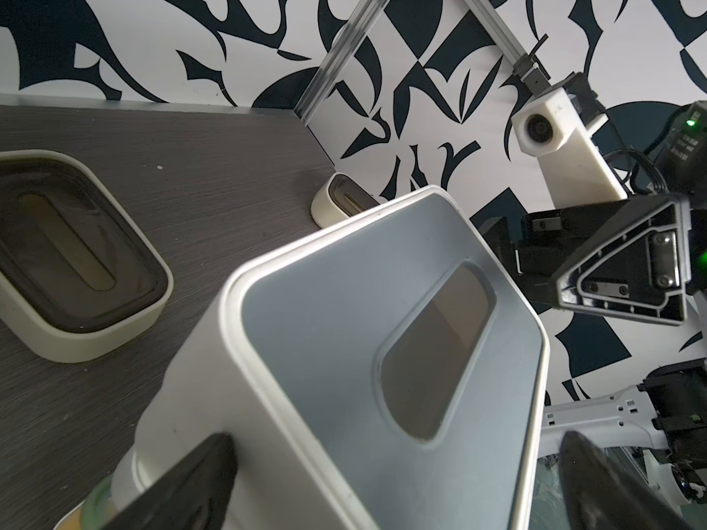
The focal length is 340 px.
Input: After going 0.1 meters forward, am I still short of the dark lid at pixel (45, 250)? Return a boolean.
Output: true
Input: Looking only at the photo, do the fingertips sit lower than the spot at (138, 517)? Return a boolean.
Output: False.
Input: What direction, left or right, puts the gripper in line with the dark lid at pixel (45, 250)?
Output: Pretty sure it's left.
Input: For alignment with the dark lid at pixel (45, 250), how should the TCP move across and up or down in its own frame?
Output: It's 0.323 meters to the left and 0.044 meters down in the gripper's frame.
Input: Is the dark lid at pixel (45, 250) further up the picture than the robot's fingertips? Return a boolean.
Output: True.
